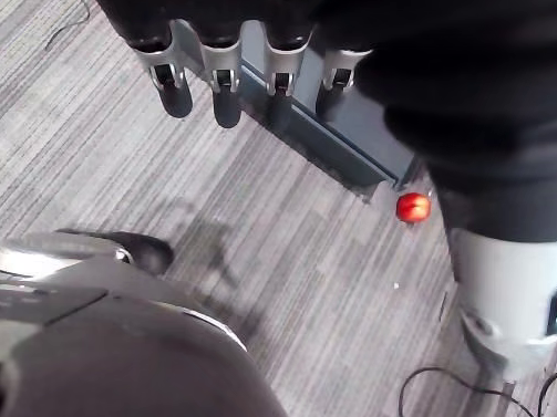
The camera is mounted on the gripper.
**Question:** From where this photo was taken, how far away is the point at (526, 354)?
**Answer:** 11.0 cm.

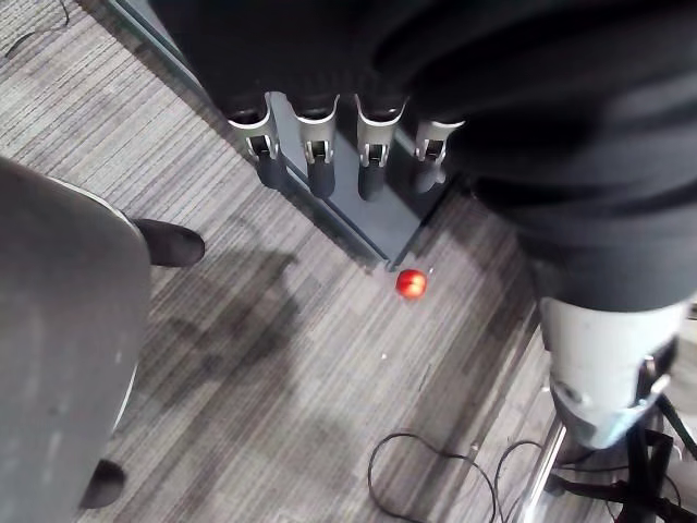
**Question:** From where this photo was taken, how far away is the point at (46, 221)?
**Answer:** 17.3 cm.

